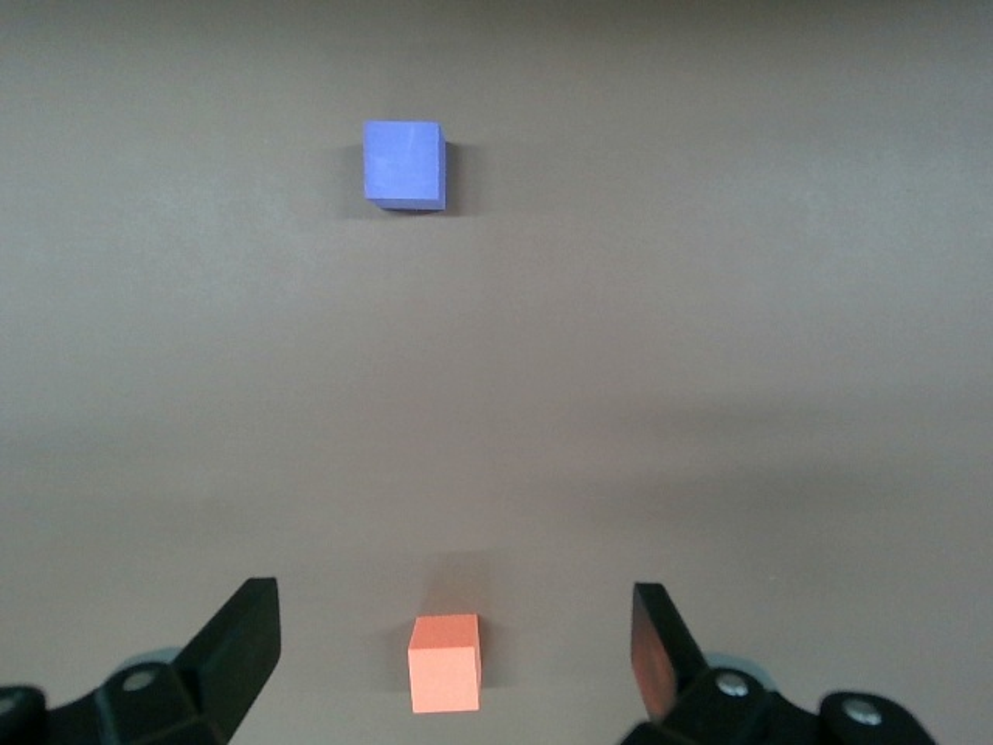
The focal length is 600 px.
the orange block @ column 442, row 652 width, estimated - 2.5 in
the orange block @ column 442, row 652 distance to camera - 21.3 in
